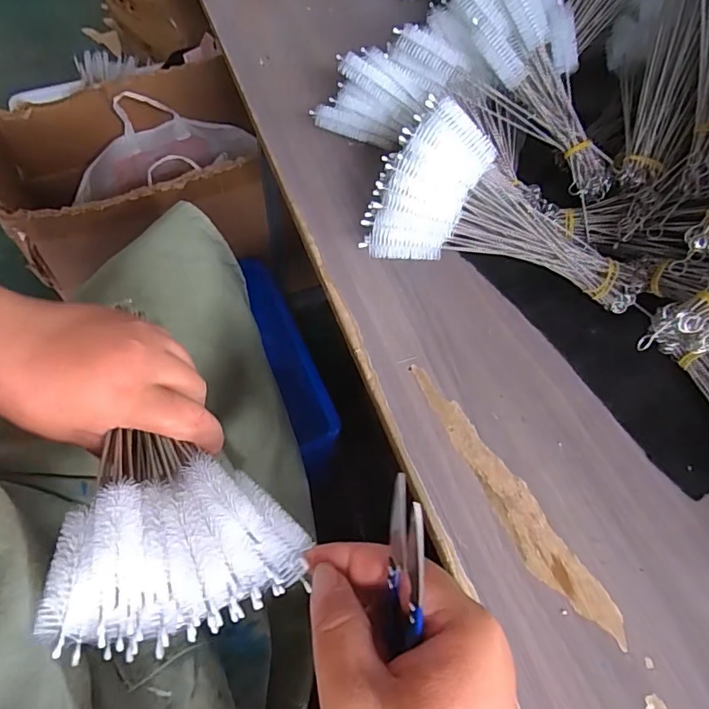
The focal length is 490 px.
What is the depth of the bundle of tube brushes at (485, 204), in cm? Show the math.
Edges: (419, 121), (624, 310)
Physical span ≈ 20.7 cm
Span in pixels = √((624 − 419)² + (310 − 121)²) = 279 px
Distance from the camera = focal length × physical span / span in pixels = 490 × 20.7 / 279 = 36.4 cm
